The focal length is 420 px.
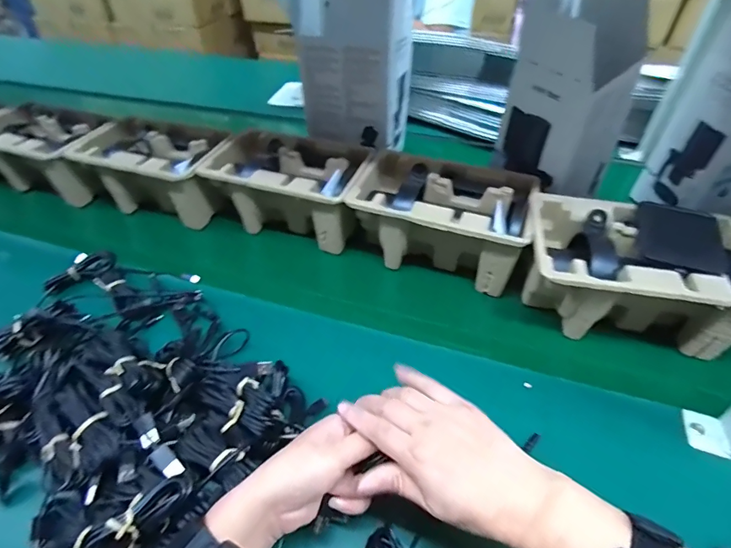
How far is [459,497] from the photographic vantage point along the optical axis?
0.281 m

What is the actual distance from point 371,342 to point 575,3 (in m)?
0.536

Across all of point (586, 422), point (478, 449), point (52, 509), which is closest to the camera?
point (478, 449)

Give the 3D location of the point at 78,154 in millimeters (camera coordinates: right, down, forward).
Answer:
(-432, -181, 610)

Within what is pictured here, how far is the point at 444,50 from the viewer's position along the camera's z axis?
2.640 feet

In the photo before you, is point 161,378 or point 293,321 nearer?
point 161,378

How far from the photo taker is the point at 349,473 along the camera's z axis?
0.337 metres

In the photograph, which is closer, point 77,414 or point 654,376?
point 77,414

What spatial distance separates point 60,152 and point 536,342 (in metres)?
0.738

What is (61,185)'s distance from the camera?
657 mm

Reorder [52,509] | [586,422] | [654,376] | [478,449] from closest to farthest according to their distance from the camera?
[478,449] → [52,509] → [586,422] → [654,376]

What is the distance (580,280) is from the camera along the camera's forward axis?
43.2cm

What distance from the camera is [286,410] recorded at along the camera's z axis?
0.437 metres

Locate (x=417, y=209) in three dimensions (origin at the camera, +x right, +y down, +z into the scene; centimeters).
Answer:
(6.2, -8.0, 51.2)

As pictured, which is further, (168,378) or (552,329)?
(552,329)

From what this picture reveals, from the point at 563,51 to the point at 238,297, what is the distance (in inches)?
19.27

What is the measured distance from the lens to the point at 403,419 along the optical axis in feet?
1.051

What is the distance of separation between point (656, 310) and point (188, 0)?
2.167m

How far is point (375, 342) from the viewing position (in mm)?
552

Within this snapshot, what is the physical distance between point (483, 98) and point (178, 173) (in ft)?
1.946

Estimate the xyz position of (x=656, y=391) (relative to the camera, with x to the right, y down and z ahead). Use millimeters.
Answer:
(337, 135, 512)

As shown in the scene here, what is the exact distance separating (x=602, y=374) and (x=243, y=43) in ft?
7.326

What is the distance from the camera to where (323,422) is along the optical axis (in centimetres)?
34.6
